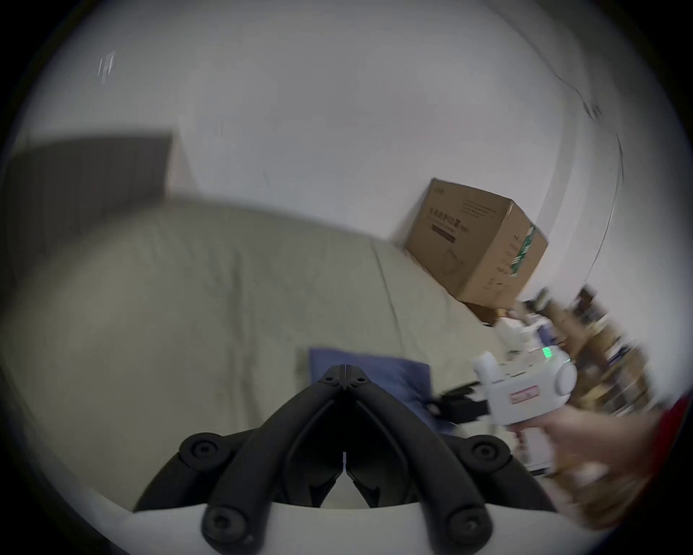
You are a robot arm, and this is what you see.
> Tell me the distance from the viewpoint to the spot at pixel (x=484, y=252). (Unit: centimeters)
Around 73.1 cm.
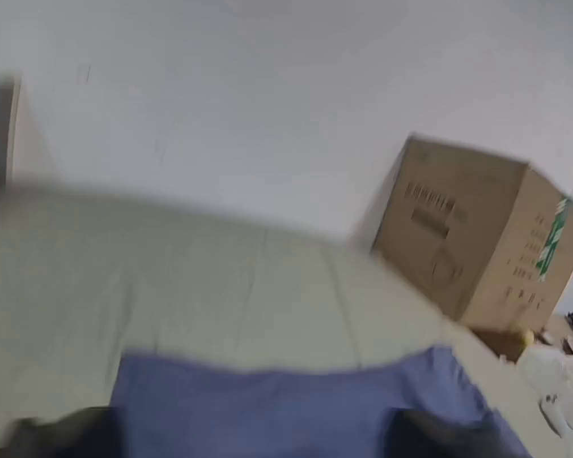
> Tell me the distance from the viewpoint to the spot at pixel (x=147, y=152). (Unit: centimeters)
Around 106.4 cm.
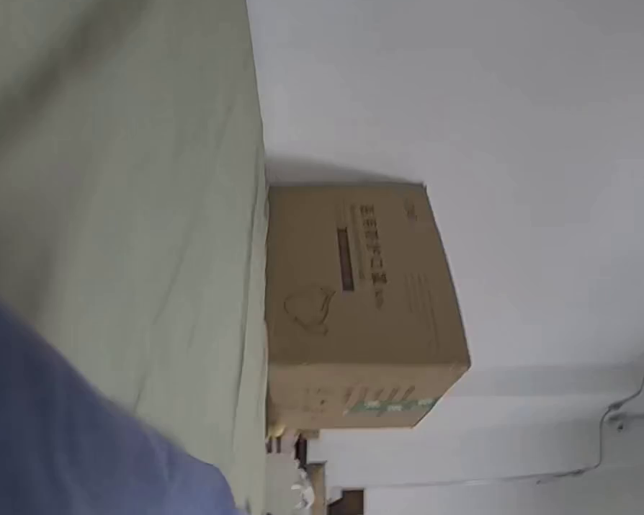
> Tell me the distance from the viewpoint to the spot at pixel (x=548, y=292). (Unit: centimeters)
Around 177.7 cm.
